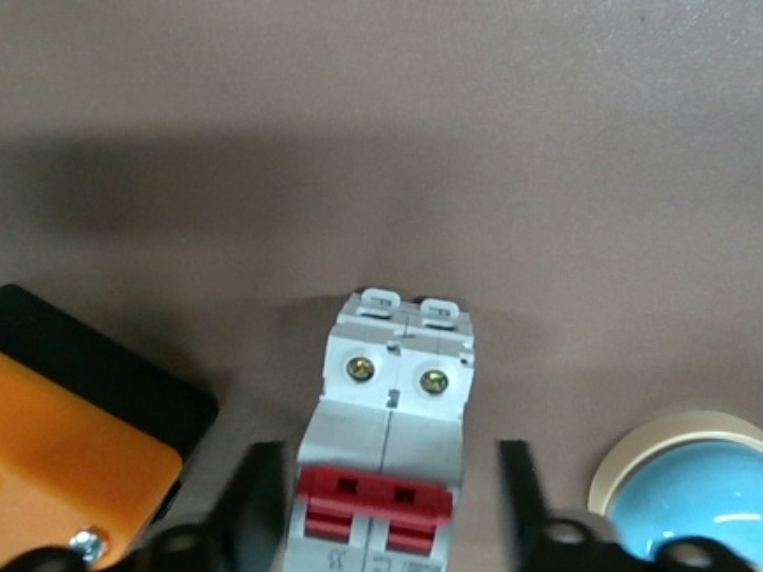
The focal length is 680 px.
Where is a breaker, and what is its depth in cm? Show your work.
Pixel: (381, 448)
Edge pixels: (299, 451), (462, 476)
Apparent size = √((462 - 299)² + (476 - 451)²) = 165 px
Physical size ≈ 3.5 cm
Distance = focal length × physical size / apparent size = 680 × 3.5 / 165 = 14.4 cm
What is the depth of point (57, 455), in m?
0.16
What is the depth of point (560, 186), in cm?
19.4
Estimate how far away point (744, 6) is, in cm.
18.2
